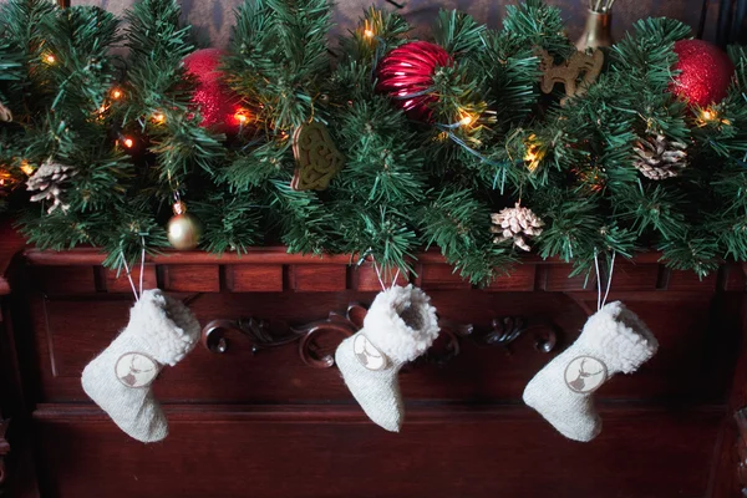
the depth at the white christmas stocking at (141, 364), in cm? 110.1 centimetres
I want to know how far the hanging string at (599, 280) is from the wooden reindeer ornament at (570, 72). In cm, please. 22.9 centimetres
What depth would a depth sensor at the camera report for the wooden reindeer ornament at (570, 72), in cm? 111.9 centimetres
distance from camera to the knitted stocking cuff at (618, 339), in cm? 110.0 centimetres
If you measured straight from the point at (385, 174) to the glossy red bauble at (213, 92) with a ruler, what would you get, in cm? 20.2 centimetres
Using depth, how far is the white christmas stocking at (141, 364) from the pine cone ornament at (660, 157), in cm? 58.2 centimetres
